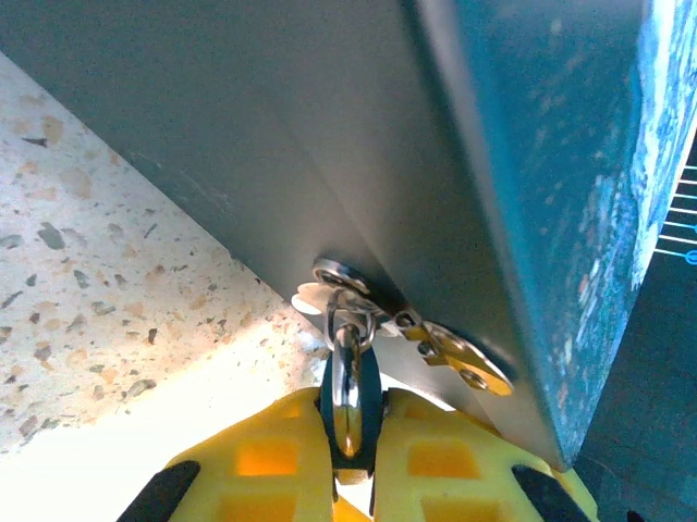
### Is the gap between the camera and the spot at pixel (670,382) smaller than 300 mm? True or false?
false

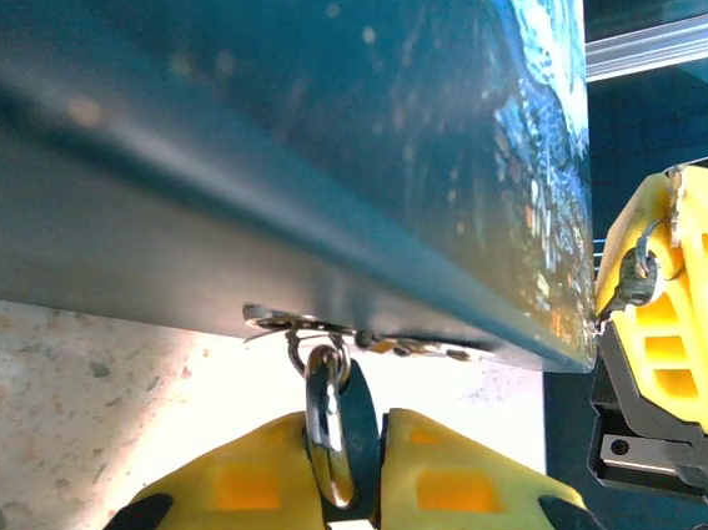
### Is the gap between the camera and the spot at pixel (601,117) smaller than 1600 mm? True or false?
true

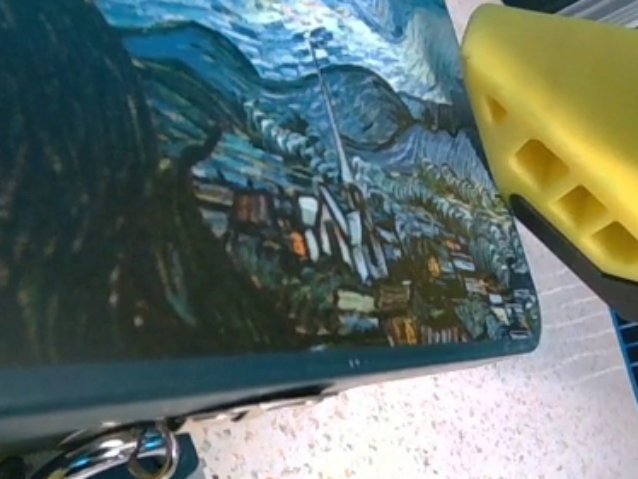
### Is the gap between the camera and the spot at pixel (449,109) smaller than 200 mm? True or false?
true

